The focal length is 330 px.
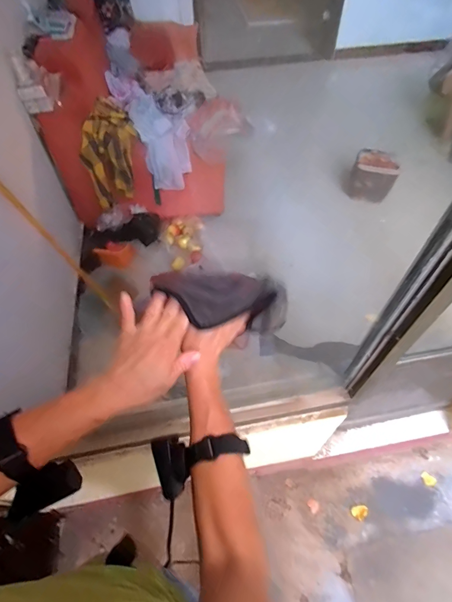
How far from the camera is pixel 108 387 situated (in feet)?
1.271

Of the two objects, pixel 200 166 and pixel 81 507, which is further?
pixel 200 166

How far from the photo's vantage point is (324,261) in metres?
2.172

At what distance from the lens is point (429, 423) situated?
137.3 cm

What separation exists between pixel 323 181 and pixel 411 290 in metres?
1.828

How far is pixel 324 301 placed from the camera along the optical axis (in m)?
2.134

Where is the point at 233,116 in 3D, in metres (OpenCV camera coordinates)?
(0.042, -0.974, 1.743)

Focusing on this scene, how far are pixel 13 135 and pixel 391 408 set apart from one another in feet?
6.097

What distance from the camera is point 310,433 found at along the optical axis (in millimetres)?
1222

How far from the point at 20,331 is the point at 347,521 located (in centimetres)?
167.6

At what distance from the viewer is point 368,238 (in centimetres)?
226.9

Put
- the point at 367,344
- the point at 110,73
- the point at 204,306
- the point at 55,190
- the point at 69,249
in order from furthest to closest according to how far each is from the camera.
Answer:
the point at 110,73 → the point at 69,249 → the point at 55,190 → the point at 367,344 → the point at 204,306

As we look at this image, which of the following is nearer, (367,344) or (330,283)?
(367,344)

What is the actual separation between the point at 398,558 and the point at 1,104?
2.242 m

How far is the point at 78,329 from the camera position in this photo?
5.733 feet

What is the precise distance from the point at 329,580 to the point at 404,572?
0.265 m

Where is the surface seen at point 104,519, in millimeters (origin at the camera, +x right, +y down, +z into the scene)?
(-445, 801, 1214)

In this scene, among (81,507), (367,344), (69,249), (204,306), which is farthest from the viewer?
(69,249)

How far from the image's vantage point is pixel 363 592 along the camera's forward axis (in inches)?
48.14

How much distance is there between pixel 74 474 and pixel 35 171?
1.507m

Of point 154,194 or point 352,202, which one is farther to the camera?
point 352,202

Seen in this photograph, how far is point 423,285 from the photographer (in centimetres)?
52.8

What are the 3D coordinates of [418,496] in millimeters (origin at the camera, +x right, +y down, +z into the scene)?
(785, 801, 1352)
